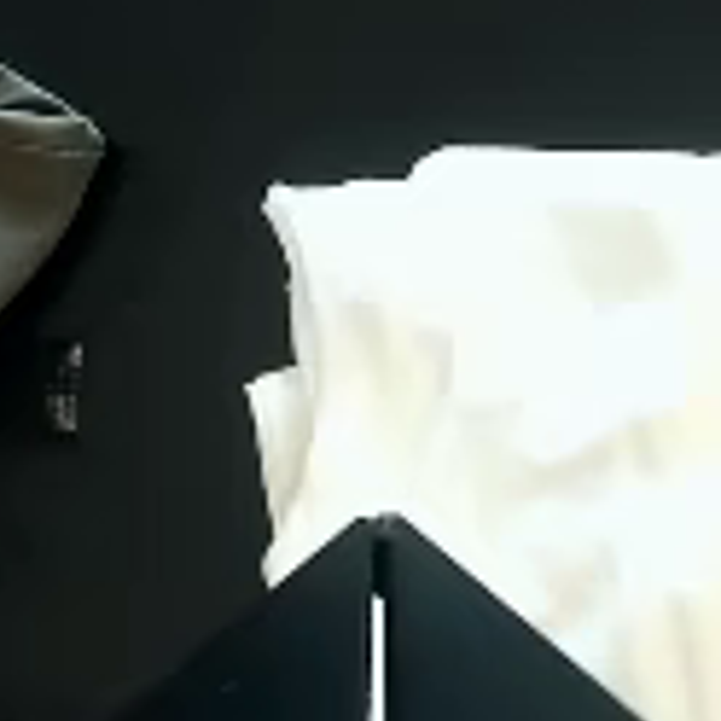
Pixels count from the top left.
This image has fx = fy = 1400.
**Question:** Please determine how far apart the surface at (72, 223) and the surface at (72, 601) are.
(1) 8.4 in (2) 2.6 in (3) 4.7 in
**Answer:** (3)

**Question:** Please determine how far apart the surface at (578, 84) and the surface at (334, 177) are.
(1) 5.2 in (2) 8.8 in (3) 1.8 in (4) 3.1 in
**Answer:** (4)

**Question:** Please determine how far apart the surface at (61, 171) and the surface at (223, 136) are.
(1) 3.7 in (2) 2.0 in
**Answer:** (2)

